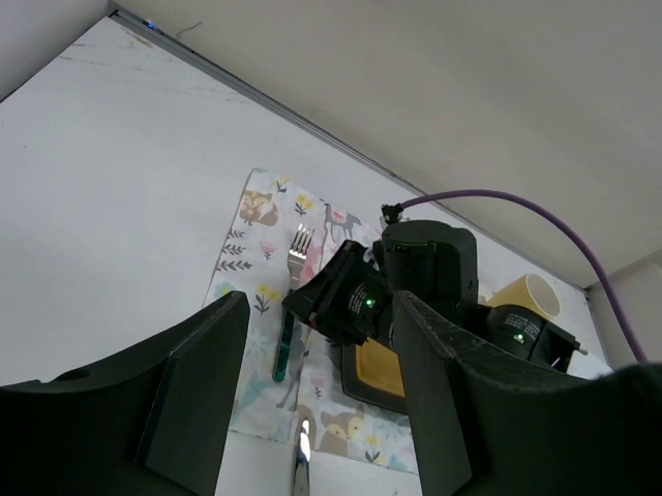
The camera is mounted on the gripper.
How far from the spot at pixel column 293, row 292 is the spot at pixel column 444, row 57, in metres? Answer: 0.437 m
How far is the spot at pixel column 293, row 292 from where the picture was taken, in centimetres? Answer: 46.2 cm
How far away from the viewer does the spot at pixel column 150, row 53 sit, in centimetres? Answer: 59.2 cm
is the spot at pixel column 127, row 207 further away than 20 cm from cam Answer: yes
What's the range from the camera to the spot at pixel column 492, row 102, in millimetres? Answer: 665 mm
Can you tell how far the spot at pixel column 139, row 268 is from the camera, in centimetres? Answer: 41.6 cm
